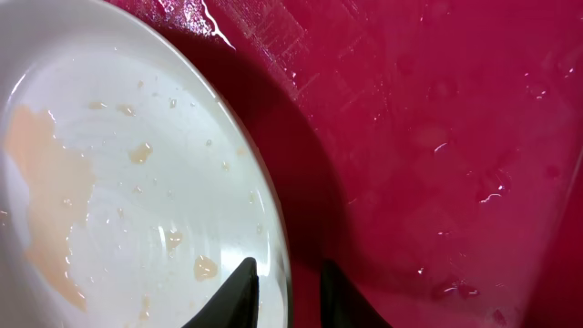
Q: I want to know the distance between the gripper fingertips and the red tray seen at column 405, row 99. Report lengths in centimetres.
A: 6.3
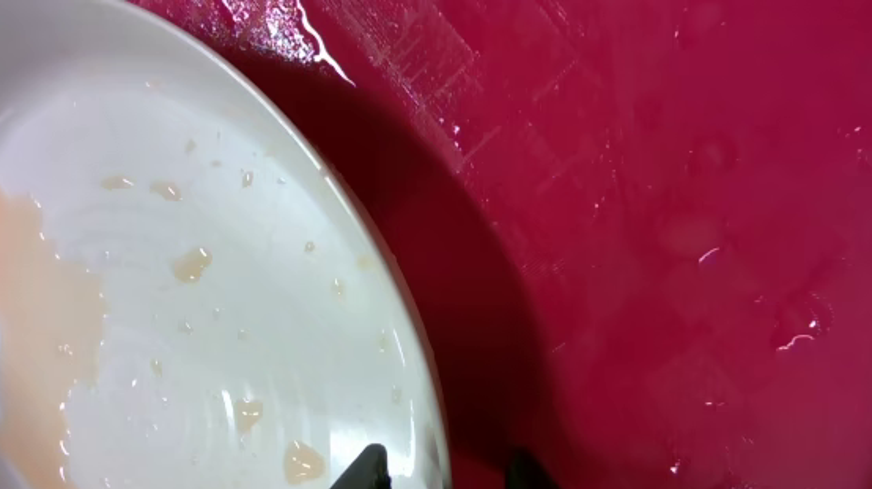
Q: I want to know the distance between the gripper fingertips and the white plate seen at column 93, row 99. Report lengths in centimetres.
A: 11.2
